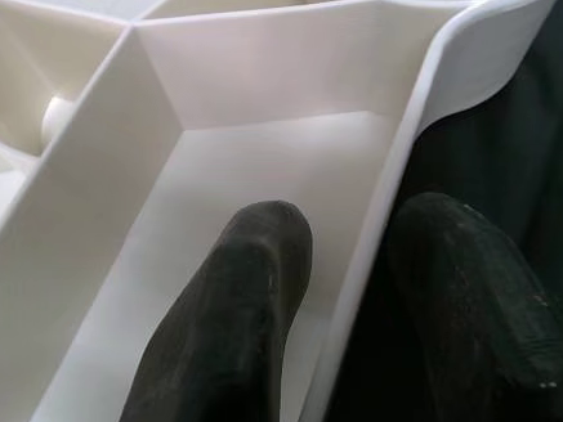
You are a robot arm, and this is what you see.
Please report the distance between the lens and the spot at pixel (401, 54).
A) 0.23 meters B) 0.11 meters C) 0.05 meters D) 0.50 meters
B) 0.11 meters
Please tell me the depth of the spot at pixel (358, 248) as seen from the camera.
A) 0.04 meters B) 0.02 meters C) 0.17 meters D) 0.08 meters
D) 0.08 meters
Which object, the spot at pixel (503, 239) or the spot at pixel (523, 182), has more distance to the camera?
A) the spot at pixel (523, 182) B) the spot at pixel (503, 239)
A) the spot at pixel (523, 182)
What is the direct line distance between the spot at pixel (318, 113) and the spot at pixel (401, 54)?
0.03 meters
Guess how far the spot at pixel (318, 113) is from the lens.
A) 0.13 meters B) 0.08 meters
A) 0.13 meters
